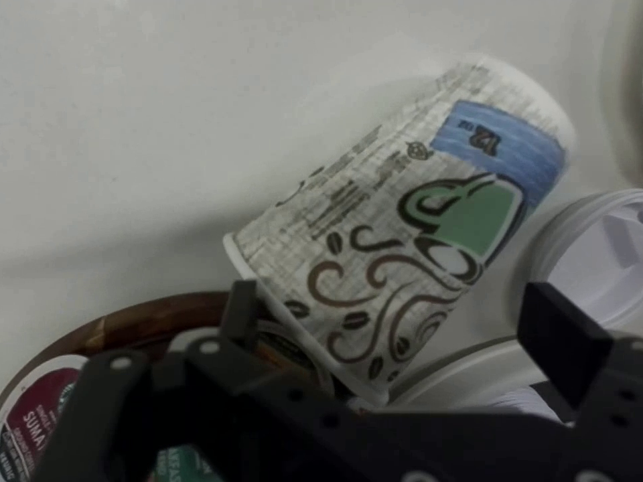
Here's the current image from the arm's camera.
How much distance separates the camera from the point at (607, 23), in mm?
about 224 mm

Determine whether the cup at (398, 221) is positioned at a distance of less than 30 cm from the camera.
yes

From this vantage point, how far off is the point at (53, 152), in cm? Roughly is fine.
about 17 cm

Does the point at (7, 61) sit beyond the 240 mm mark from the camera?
no

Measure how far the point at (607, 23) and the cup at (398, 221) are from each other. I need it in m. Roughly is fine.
about 0.15 m

